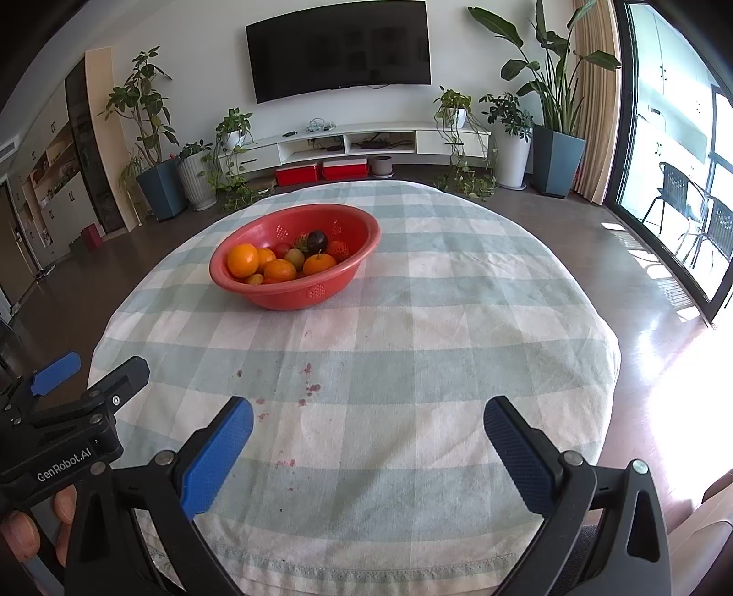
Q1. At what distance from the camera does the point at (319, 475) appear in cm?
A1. About 17 centimeters.

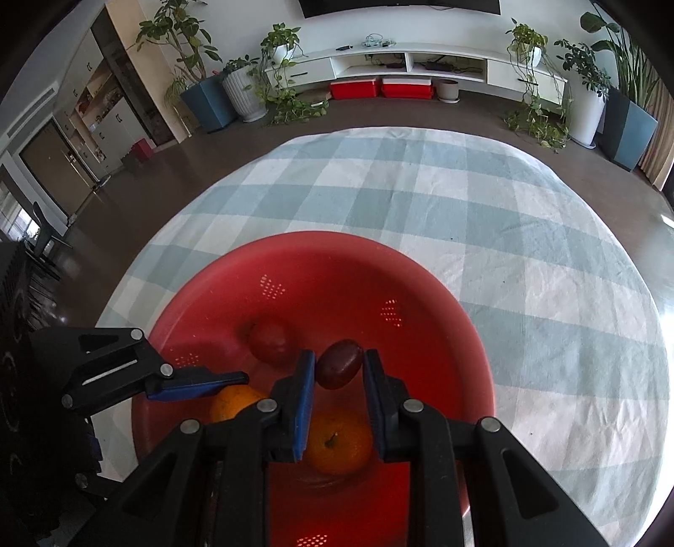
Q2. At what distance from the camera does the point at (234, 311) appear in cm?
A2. About 17 centimeters.

